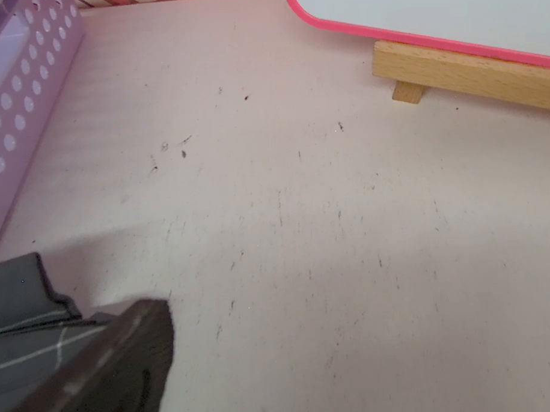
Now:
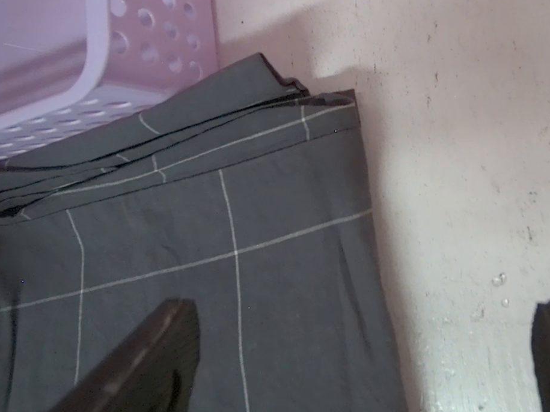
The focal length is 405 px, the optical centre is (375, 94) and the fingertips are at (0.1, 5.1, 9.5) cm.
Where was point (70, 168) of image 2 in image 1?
out of view
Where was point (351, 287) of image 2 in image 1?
out of view
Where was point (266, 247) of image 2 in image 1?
out of view
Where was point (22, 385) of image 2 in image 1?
out of view
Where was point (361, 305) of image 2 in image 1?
out of view
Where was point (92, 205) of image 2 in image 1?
out of view
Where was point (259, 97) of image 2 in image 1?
[11, 319]
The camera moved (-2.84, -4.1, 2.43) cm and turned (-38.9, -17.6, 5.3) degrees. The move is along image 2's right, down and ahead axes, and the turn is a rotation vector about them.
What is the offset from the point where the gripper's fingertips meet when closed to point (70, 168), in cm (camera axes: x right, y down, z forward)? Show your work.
In image 1: out of view, so can't triangulate
Depth: about 20.9 cm
Right of the camera: about -15.8 cm
Down from the camera: about 3.6 cm
From the fingertips = (right, down, depth) - fingertips = (-15.8, 3.6, 20.9) - (0.1, 5.1, 9.5) = (-15.9, -1.5, 11.4) cm
Between the fingers? no
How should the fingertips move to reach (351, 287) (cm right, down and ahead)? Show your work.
In image 1: out of view, so can't triangulate
Depth: about 17.5 cm
Right of the camera: about -1.0 cm
Down from the camera: about 7.8 cm
From the fingertips = (right, down, depth) - fingertips = (-1.0, 7.8, 17.5) - (0.1, 5.1, 9.5) = (-1.1, 2.7, 8.0) cm
Between the fingers? no
